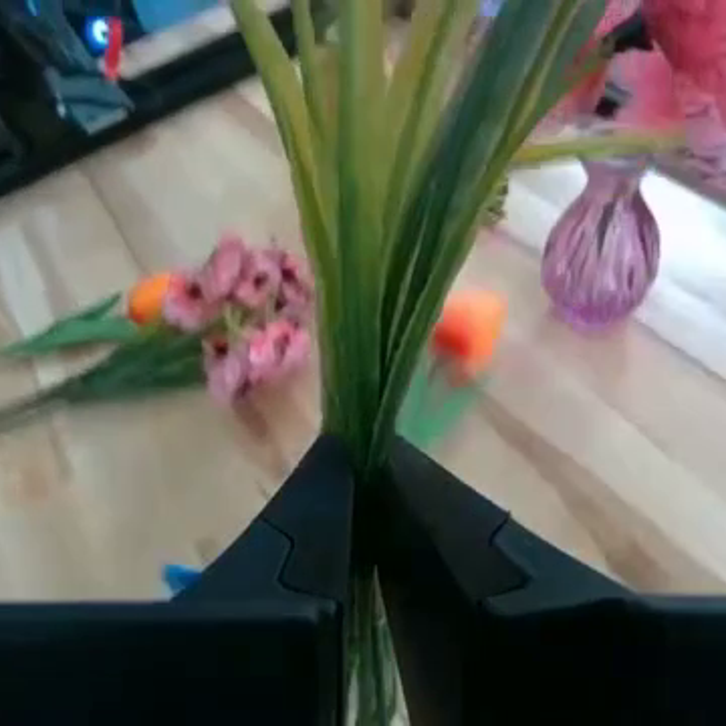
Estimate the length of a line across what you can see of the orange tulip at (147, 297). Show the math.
Actual span ≈ 3.4 cm
Endpoints: (138, 324), (155, 274)
Apparent span = √((155 − 138)² + (324 − 274)²) = 53 px
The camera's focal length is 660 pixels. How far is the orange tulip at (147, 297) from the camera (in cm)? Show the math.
Depth = focal length × actual span ÷ apparent span = 660 × 3.4 ÷ 53 = 42.3 cm
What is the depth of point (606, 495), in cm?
31.2
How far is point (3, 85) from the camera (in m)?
0.549
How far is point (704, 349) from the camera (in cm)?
35.0
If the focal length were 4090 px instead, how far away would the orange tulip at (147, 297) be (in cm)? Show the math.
Depth = focal length × actual span ÷ apparent span = 4090 × 3.4 ÷ 53 = 262.4 cm
